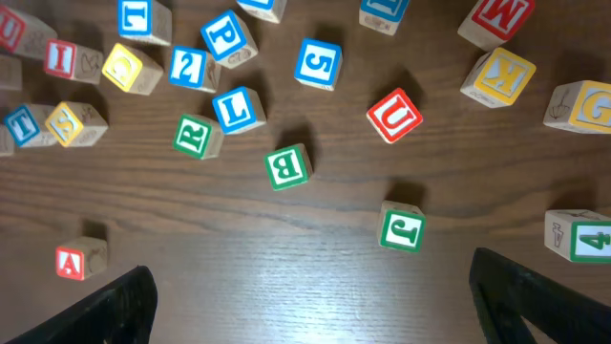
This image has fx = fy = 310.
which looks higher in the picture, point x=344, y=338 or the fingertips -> The fingertips are higher in the picture.
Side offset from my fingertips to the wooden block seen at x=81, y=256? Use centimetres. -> Something like 20.9cm left.
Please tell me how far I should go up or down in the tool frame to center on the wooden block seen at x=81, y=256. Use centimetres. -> Go 12.3cm down.
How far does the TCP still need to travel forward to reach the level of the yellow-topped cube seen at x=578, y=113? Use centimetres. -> 13.4cm more.
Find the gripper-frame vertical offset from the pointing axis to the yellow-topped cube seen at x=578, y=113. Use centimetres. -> It's 2.0cm up.
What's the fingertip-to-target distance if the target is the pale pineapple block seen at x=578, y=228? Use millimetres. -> 229mm.
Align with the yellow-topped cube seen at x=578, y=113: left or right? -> That's right.
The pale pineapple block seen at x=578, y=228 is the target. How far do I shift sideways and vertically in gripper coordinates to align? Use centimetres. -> Move the gripper 19.3cm right and 5.6cm down.
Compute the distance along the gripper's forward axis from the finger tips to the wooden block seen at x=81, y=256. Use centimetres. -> 15.6cm from the fingertips.
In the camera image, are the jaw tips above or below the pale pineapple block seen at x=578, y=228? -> In the camera image, the jaw tips are below the pale pineapple block seen at x=578, y=228.
